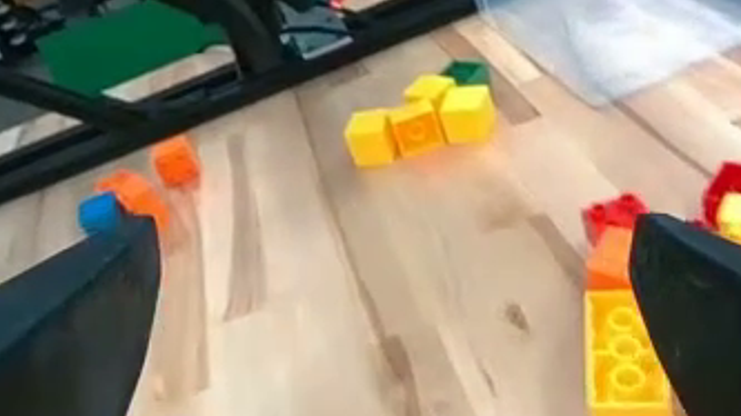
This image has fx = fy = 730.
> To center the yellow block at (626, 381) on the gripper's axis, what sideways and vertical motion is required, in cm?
11.1 cm right / 15.4 cm down
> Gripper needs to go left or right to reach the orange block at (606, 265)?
right
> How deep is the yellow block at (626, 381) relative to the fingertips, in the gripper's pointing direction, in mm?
approximately 157 mm
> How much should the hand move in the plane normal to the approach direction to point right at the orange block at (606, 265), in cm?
11.5 cm right / 12.7 cm down
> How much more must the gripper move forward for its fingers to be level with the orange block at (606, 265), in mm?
approximately 206 mm
